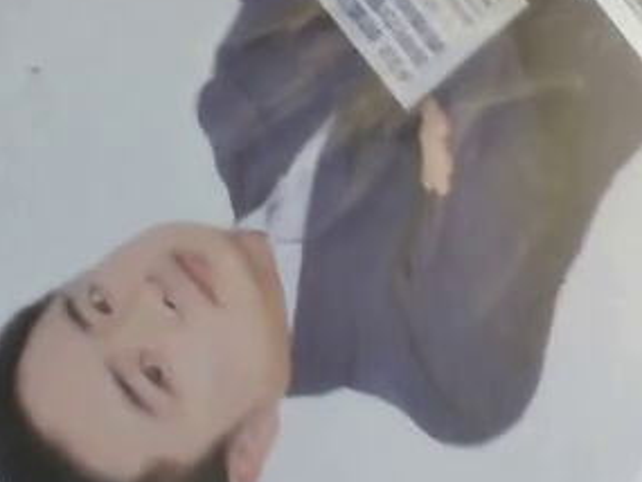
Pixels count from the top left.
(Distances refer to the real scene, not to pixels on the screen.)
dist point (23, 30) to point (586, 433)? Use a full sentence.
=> The distance separating point (23, 30) and point (586, 433) is roughly 141 mm.
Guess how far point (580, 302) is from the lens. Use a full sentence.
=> From the look of it, point (580, 302) is 298 mm from the camera.
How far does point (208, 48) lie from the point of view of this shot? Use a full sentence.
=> The camera sees point (208, 48) at a depth of 275 mm.
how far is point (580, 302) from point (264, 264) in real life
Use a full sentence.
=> The distance of point (264, 264) from point (580, 302) is about 76 mm.
